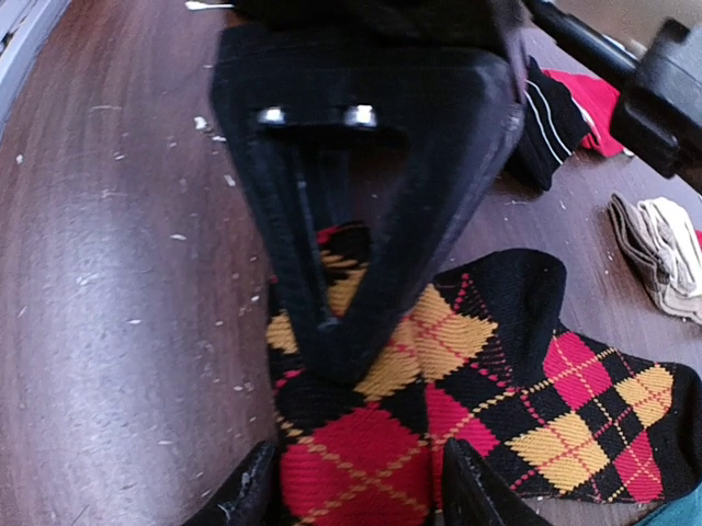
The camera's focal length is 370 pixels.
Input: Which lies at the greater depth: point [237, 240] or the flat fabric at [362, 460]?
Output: Point [237, 240].
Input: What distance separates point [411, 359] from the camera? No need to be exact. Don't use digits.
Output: Nine centimetres.
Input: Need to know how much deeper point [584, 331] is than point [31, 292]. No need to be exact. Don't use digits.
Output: Seven centimetres.
